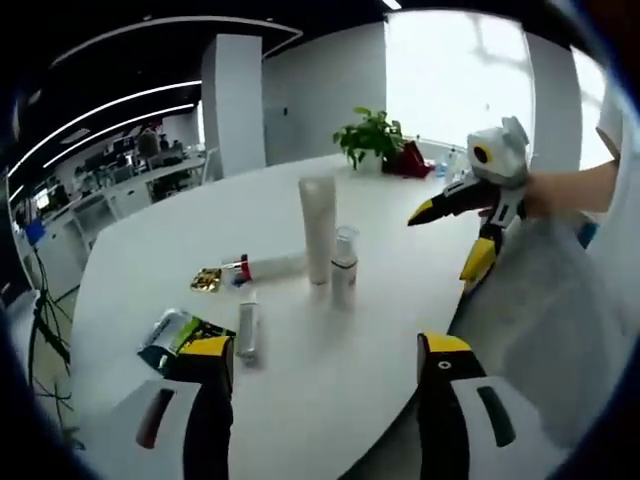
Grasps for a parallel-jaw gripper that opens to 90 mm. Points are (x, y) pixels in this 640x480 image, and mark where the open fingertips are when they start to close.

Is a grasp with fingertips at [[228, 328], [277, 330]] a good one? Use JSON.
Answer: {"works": true}

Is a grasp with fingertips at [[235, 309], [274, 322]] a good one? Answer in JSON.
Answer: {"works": true}

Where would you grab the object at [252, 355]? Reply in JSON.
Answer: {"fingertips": [[235, 328], [268, 326]]}

